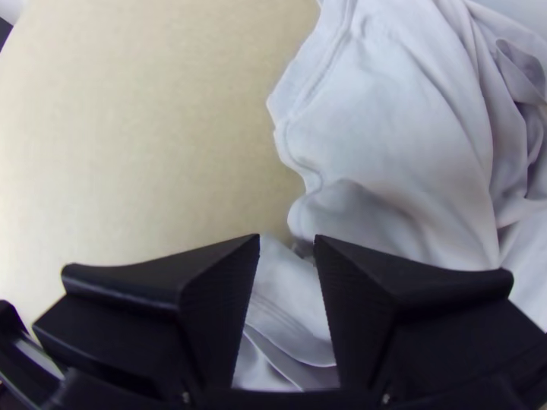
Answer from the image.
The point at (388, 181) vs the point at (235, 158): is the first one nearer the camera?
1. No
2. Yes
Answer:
2. Yes
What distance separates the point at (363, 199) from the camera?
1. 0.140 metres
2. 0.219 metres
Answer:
1. 0.140 metres
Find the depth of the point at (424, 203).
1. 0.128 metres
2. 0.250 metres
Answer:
1. 0.128 metres
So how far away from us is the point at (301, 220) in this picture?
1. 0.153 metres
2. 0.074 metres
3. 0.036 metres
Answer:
1. 0.153 metres
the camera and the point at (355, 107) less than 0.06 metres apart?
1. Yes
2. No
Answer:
2. No
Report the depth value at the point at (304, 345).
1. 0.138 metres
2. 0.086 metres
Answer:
1. 0.138 metres
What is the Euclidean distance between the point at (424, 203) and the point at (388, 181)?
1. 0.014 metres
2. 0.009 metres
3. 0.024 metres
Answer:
3. 0.024 metres
